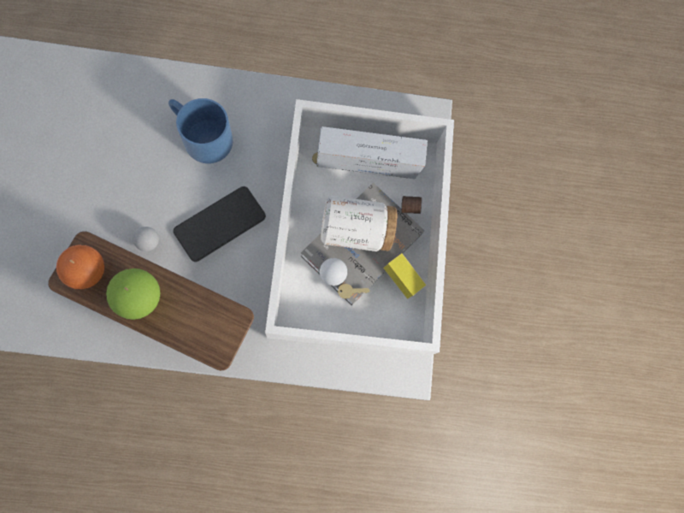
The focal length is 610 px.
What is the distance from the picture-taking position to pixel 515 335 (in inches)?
67.48

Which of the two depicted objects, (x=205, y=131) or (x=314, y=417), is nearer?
(x=205, y=131)

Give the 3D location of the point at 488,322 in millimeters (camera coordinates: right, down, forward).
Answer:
(416, 188, 1717)

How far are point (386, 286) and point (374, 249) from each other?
0.284 feet

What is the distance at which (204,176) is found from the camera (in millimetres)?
1017

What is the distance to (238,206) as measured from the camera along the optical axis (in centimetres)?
100.1

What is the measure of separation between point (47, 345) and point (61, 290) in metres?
0.137

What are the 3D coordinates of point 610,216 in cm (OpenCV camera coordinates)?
(80.9, -12.0, 182.2)

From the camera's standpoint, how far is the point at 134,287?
796mm

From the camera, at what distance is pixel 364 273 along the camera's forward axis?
0.970 meters

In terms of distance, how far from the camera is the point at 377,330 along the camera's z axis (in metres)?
0.976

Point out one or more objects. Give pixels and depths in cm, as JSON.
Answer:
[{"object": "phone", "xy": [219, 223], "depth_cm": 99.1}, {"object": "cylinder", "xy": [411, 204], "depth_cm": 97.4}, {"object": "ball", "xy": [145, 238], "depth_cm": 94.5}]

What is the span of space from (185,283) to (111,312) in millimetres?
108

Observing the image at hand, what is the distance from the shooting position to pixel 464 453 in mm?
1627

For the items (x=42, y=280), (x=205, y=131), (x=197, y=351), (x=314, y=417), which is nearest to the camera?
(x=197, y=351)

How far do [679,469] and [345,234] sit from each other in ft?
4.390

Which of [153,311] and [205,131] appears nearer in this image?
[153,311]

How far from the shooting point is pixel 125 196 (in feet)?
3.275
